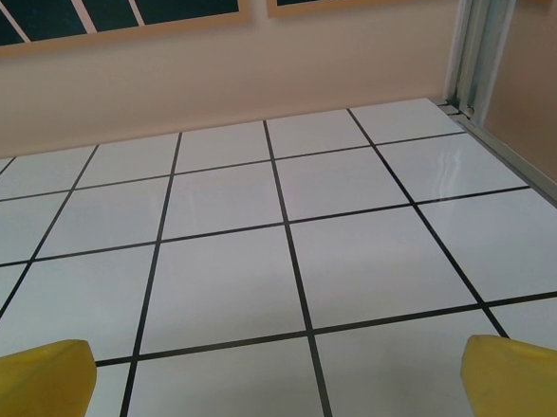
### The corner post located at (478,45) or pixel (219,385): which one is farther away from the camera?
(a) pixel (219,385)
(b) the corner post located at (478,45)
(b) the corner post located at (478,45)

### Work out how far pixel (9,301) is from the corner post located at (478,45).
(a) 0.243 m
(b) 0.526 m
(b) 0.526 m

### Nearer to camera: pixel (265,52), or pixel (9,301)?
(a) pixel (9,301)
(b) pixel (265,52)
(a) pixel (9,301)

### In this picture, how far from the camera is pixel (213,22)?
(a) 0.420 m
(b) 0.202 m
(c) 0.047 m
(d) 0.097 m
(a) 0.420 m

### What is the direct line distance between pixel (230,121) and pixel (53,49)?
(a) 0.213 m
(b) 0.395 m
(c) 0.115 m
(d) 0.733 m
(a) 0.213 m

